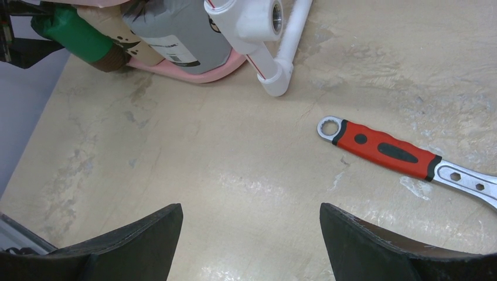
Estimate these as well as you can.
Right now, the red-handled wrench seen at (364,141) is 199 mm from the gripper tips.
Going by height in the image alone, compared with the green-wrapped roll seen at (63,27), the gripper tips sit lower.
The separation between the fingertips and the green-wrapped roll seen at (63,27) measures 434 mm.
